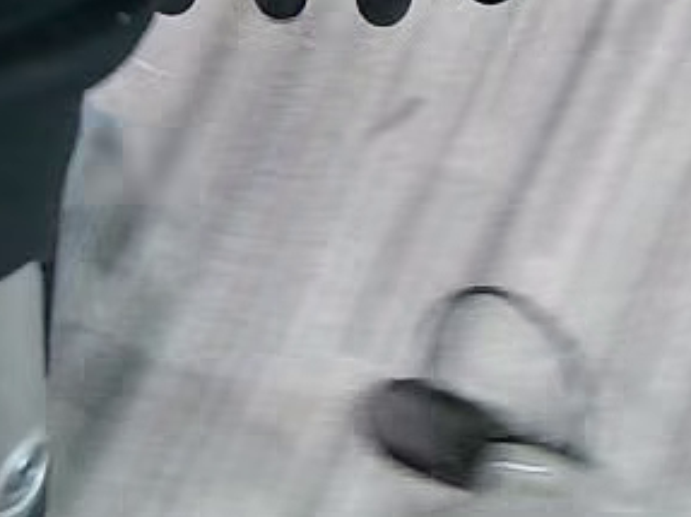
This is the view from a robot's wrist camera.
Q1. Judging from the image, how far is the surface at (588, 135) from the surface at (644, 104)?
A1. 5.3 cm.

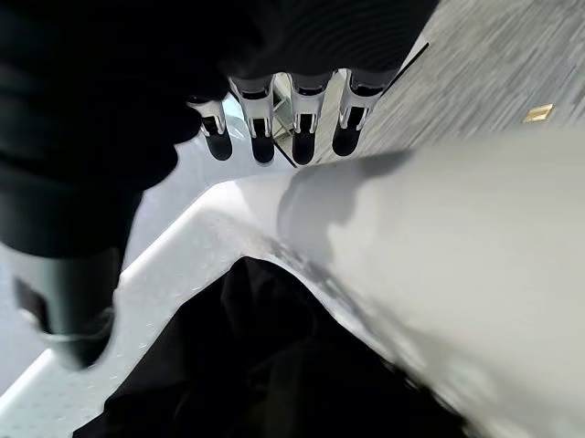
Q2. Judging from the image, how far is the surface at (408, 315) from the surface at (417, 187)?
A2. 5.3 cm.

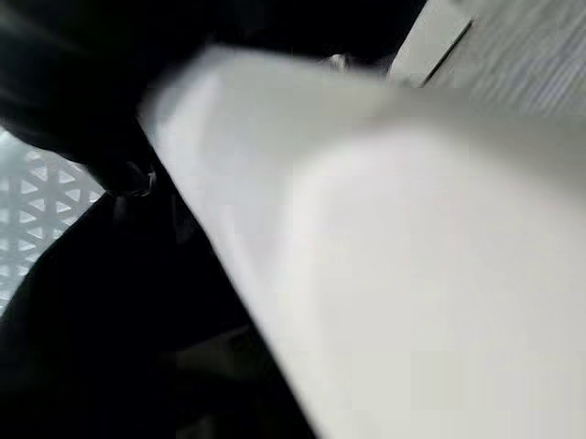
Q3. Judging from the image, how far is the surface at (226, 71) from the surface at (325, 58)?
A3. 2.9 cm.

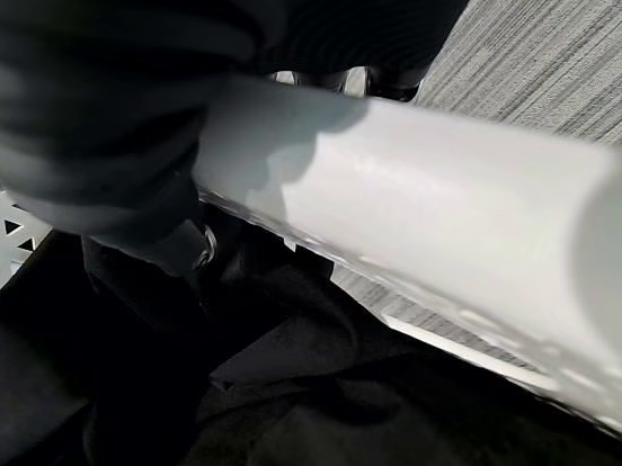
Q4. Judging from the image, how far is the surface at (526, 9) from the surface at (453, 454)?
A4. 77.4 cm.

